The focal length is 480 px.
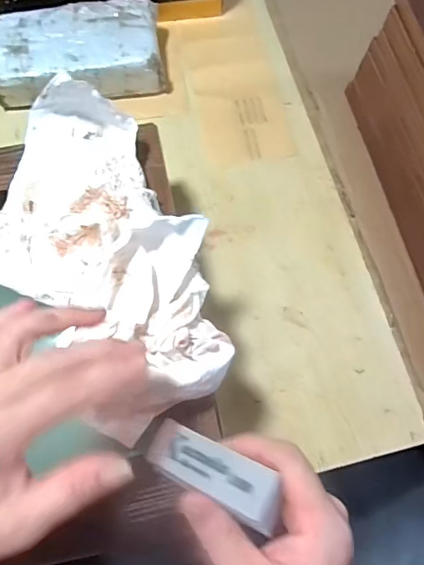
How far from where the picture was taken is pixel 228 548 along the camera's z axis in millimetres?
240

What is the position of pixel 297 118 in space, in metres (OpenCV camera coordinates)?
(0.110, -0.213, 0.623)

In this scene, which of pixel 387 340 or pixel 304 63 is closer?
pixel 387 340

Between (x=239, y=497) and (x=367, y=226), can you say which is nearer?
(x=239, y=497)

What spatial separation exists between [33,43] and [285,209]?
36.8 cm

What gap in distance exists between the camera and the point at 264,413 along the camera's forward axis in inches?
19.80

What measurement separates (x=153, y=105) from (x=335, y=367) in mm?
397

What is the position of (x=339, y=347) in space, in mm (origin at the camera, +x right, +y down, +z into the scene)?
(139, 71, 532)

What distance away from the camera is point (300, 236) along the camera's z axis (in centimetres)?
56.8

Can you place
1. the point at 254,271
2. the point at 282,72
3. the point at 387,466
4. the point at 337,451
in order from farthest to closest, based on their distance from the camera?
the point at 387,466
the point at 282,72
the point at 254,271
the point at 337,451

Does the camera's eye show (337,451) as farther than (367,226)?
No

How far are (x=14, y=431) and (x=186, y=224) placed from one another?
21.8 cm

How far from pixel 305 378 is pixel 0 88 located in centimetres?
49.0

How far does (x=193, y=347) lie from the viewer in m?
0.36

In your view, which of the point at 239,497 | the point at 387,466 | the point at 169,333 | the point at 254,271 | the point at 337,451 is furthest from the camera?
the point at 387,466

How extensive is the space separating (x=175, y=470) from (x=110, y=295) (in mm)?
166

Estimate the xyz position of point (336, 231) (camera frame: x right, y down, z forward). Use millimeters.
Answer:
(146, -60, 566)

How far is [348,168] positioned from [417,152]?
0.10 metres

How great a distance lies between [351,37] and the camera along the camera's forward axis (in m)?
0.69

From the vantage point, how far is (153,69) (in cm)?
58.8

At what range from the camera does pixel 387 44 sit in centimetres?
53.9

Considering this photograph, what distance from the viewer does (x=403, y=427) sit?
1.662 feet

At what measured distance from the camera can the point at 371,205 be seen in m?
0.60
